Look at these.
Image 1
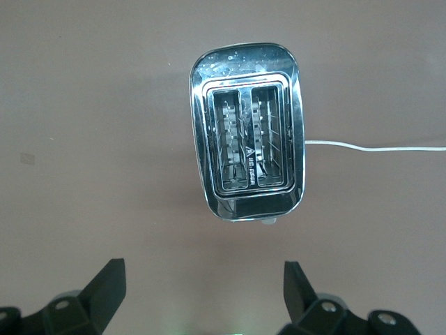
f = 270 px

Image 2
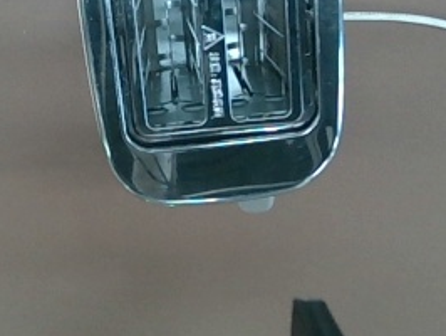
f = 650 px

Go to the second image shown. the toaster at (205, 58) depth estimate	383 mm.
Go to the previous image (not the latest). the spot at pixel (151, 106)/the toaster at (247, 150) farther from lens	The spot at pixel (151, 106).
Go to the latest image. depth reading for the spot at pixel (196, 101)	410 mm.
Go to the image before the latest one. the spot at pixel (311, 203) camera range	595 mm.
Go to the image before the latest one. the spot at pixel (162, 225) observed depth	608 mm.
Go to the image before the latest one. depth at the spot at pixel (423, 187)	585 mm.
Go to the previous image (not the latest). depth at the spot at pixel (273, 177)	416 mm.
